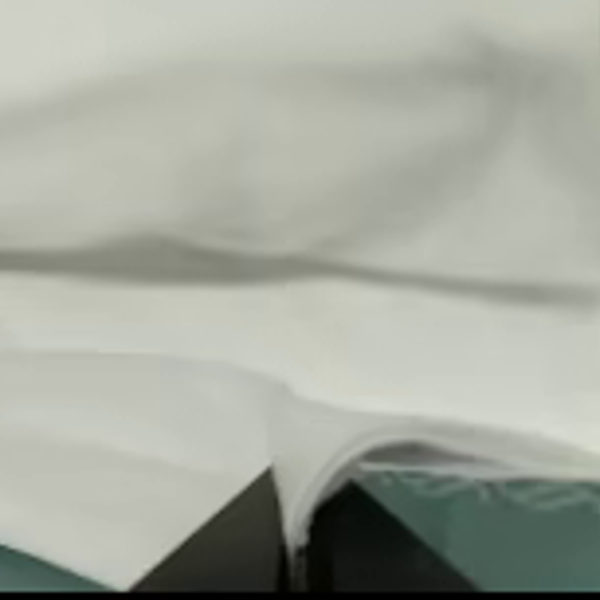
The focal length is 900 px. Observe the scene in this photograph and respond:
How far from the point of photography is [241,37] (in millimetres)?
281

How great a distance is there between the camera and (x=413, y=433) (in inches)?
10.97

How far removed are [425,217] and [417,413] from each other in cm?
6.1

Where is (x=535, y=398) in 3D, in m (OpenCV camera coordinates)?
(0.066, 0.028, 0.254)

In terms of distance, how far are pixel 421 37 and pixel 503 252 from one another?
0.207ft

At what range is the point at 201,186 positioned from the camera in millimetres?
307

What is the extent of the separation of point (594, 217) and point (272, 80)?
106 mm

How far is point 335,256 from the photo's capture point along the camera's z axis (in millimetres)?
283

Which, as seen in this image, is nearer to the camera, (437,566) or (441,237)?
(437,566)

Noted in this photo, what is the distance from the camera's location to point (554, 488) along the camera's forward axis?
257 millimetres

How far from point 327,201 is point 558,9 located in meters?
0.088

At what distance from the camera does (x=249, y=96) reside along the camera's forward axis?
28.5 cm

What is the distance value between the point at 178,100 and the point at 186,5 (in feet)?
0.100

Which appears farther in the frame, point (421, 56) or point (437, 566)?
point (421, 56)

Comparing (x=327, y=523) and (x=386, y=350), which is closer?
(x=327, y=523)

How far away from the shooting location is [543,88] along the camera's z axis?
23.2cm

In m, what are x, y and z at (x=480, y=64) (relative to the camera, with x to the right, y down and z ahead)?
(0.048, -0.062, 0.239)

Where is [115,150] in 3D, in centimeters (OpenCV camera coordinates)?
(-6.7, -5.4, 32.8)

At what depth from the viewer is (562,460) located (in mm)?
252

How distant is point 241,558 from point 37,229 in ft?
0.816

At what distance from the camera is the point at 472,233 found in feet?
0.836
